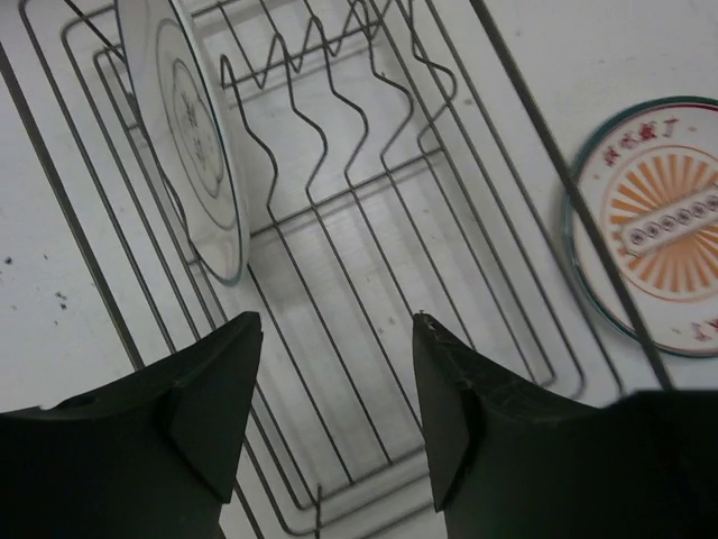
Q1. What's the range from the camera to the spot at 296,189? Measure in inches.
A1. 13.6 in

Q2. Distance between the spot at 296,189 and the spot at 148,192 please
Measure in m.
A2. 0.114 m

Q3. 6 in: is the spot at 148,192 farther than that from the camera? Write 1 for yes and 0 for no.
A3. 1

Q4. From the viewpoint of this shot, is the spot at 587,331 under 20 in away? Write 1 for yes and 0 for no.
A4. 1

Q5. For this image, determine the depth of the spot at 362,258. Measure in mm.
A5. 344 mm

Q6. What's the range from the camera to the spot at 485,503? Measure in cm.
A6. 7.0 cm

